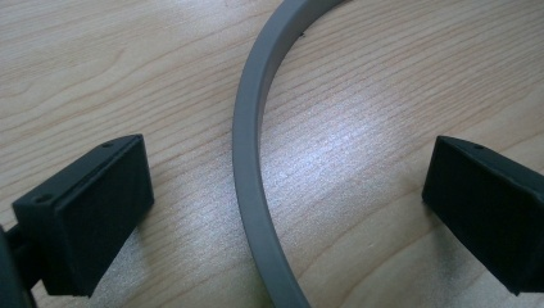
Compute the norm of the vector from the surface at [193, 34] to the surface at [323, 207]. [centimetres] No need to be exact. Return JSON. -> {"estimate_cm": 9}
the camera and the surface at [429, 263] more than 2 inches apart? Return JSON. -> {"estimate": true}
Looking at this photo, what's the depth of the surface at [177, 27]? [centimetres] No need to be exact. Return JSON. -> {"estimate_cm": 12}
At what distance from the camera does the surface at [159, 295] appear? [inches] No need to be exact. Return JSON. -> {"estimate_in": 3}
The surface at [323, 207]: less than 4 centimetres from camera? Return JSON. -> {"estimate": false}
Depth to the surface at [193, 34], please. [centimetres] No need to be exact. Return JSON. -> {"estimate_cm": 12}
